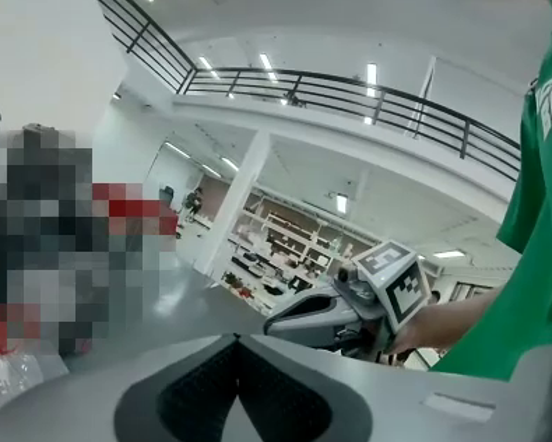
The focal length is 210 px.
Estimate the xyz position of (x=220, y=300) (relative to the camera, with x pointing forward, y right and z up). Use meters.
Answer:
(2.624, -0.722, -1.049)

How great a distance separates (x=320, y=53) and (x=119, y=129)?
553.7cm

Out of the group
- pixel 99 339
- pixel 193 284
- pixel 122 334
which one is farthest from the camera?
pixel 193 284

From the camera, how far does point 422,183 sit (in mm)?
2512

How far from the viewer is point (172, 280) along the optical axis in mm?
2407

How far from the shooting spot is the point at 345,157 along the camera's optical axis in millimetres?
2934

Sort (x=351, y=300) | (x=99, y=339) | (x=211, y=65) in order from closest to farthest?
(x=351, y=300), (x=99, y=339), (x=211, y=65)

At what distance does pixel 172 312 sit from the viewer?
175.3cm

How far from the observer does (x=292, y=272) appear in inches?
114.57

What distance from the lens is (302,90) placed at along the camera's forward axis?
11.374 feet

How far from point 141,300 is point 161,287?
0.440 meters

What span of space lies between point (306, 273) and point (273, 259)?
1.658 ft

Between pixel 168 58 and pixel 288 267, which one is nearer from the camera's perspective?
pixel 288 267

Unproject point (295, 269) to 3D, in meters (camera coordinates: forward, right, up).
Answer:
(2.934, 0.280, -0.668)

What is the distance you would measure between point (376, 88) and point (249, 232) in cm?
306.3

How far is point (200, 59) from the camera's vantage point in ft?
22.015

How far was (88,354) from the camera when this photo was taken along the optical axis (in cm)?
79.6

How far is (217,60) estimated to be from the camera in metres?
6.755

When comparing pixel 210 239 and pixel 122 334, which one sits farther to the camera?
pixel 210 239

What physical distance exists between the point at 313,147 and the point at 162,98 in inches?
132.11

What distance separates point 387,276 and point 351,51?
6.225m

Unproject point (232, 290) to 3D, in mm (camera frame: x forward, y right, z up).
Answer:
(3240, -677, -1111)

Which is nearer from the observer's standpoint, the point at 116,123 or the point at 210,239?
the point at 210,239
